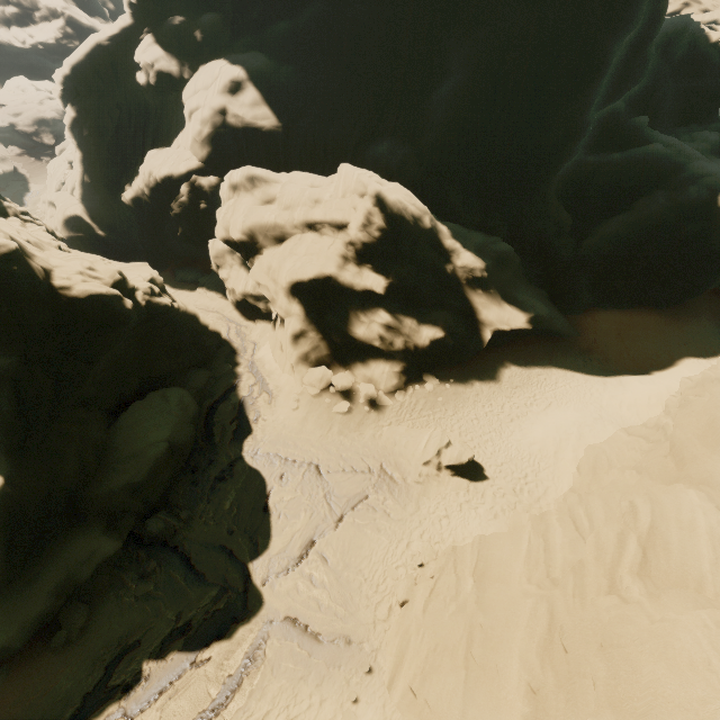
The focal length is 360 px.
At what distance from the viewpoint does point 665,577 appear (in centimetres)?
890

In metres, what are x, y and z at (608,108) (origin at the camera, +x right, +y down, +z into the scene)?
(24.01, -24.34, 34.84)

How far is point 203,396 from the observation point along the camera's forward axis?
21.8 m

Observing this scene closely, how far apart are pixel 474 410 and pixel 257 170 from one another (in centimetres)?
2167

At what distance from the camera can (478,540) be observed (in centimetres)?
1475

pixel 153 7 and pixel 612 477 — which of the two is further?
pixel 153 7

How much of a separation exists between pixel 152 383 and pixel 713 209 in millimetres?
40313

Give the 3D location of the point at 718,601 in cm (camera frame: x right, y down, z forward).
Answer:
(823, 554, 827)

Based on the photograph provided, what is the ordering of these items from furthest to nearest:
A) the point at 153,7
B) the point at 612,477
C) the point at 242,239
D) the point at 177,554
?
the point at 153,7 > the point at 242,239 > the point at 612,477 > the point at 177,554

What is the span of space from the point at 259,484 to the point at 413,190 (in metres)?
27.0

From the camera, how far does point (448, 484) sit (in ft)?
57.6

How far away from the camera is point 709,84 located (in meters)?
38.8

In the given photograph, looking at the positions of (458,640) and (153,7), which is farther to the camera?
(153,7)

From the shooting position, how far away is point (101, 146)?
35.1 m

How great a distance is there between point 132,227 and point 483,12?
3691 cm

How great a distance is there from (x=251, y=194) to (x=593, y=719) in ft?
91.2

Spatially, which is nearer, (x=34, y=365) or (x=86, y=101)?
(x=34, y=365)

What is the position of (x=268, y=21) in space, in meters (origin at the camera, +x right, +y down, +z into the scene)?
(-8.61, -31.75, 33.81)

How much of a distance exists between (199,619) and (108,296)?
40.4 feet

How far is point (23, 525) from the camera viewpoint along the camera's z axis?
1140 centimetres

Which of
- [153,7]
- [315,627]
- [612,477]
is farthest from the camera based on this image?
[153,7]

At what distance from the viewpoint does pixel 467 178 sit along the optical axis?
31328mm

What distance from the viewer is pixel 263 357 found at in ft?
85.0
